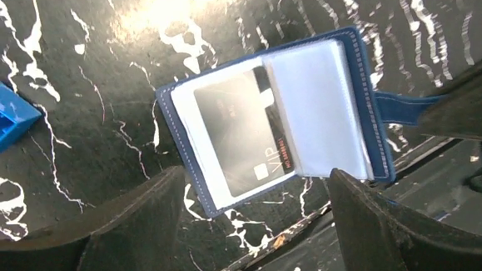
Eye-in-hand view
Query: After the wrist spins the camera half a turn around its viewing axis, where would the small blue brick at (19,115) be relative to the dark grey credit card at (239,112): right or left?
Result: right
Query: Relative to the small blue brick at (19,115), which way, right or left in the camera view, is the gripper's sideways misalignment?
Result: right
